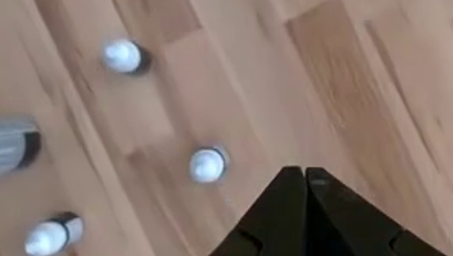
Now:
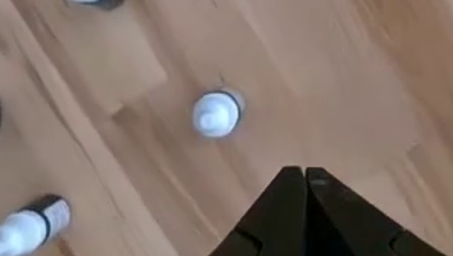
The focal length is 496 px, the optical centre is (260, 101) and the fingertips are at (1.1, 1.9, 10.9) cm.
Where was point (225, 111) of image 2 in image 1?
[214, 163]
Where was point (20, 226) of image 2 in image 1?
[48, 232]
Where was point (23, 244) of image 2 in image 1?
[50, 247]
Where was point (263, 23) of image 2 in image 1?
[250, 101]
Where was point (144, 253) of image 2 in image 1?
out of view
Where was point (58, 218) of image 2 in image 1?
[75, 231]
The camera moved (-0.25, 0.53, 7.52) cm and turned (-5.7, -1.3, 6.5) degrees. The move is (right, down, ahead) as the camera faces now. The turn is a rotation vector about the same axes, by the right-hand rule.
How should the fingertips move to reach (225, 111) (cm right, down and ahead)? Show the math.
Same point in image 1: (214, 163)
Lens distortion: small
Without the rotation = (214, 163) rotated by (5.7, 1.3, -6.5) degrees = (230, 117)
Parallax in y = 117 − 111 = 6 px, too small to triangulate
Depth ≈ 19.2 cm
Right of the camera = (x − centre x) × depth / focal length = (225 − 260) × 19.2 / 496 = -1.4 cm
Down from the camera = (y − centre y) × depth / focal length = (111 − 101) × 19.2 / 496 = 0.4 cm
Offset = (right, down, depth) − fingertips = (-1.4, 0.4, 19.2) − (1.1, 1.9, 10.9) = (-2.5, -1.5, 8.3) cm
Would closing now pinch that exact spot? no
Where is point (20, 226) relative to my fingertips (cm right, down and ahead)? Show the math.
Same point in image 1: (48, 232)
Lens distortion: small
Without the rotation = (48, 232) rotated by (5.7, 1.3, -6.5) degrees = (79, 201)
Parallax in x = 79 − 20 = 59 px
Pixels from centre = 79 − 260 = -181 px
Depth = (focal length × move right − pixels from centre × move ahead) / parallax = (496 × (-0.25) − (-181) × 7.52) / 59 = (-124 − (-1361.12)) / 59 = 1237.12 / 59 = 21.0 cm
Right of the camera = (x − centre x) × depth / focal length = (20 − 260) × 21.0 / 496 = -10.2 cm
Down from the camera = (y − centre y) × depth / focal length = (226 − 101) × 21.0 / 496 = 5.3 cm
Offset = (right, down, depth) − fingertips = (-10.2, 5.3, 21.0) − (1.1, 1.9, 10.9) = (-11.3, 3.4, 10.1) cm
Would closing now pinch that exact spot? no
